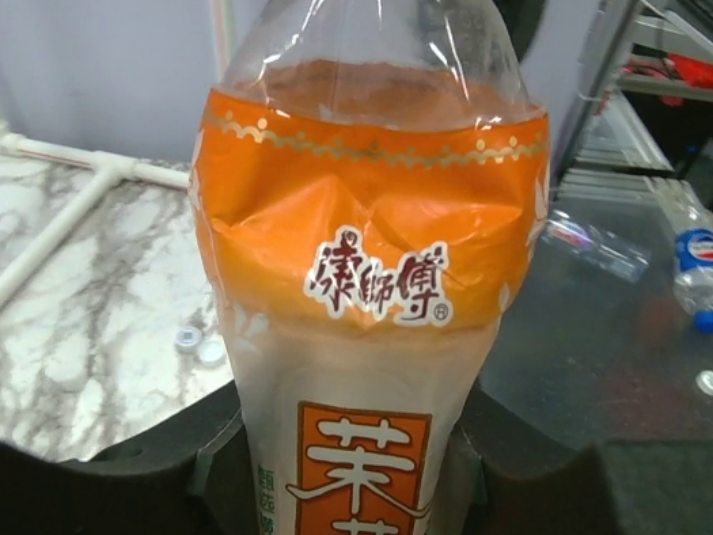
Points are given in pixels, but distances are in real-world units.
<question>Between point (621, 302) and point (184, 355), what's the distance?</question>
<answer>60.2 centimeters</answer>
<question>How much further from the lens than point (500, 292) is point (184, 355)?</question>
<answer>55.0 centimeters</answer>
<question>Distance from camera: which is greater, point (391, 198) or point (110, 15)?</question>
<answer>point (110, 15)</answer>
<question>Point (327, 175) or point (621, 302): which one is nearer the camera?</question>
<answer>point (327, 175)</answer>
